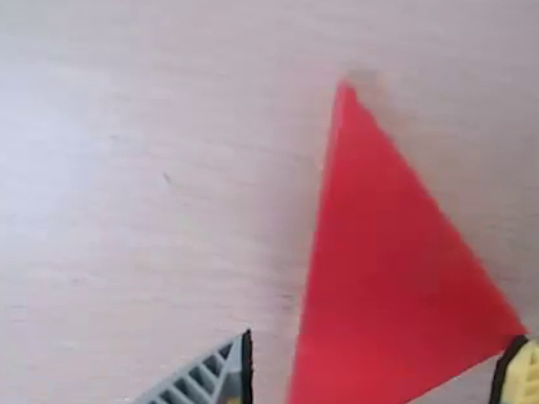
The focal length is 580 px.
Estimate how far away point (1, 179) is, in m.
0.119
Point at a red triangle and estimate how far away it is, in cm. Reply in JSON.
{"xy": [404, 310], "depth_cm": 12.3}
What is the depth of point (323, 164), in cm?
11.9
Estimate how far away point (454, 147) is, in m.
0.114
